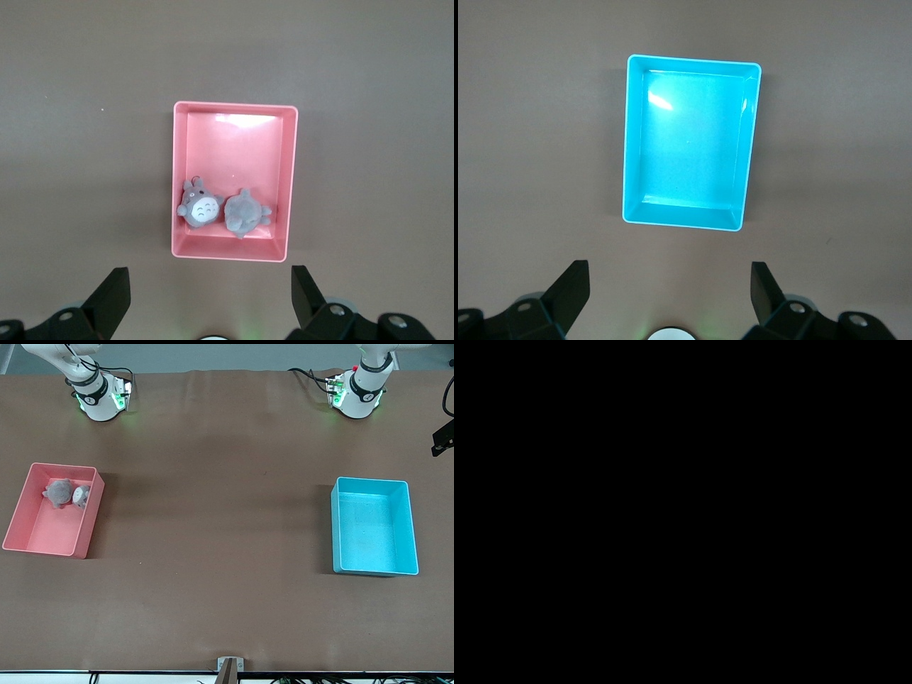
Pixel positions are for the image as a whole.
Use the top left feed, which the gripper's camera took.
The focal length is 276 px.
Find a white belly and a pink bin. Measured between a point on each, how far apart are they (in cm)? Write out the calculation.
White belly: at (202, 208), depth ≈ 59.3 cm
Pink bin: at (235, 250), depth ≈ 60.9 cm
Gap across the image ≈ 12.2 cm
Depth gap = 60.9 - 59.3 = 1.6 cm
Distance = sqrt(gap across the image^2 + depth gap^2) = sqrt(12.2^2 + 1.6^2) = 12.3 cm
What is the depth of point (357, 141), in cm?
63.6
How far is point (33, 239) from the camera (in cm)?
68.9
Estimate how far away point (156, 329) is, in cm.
71.9
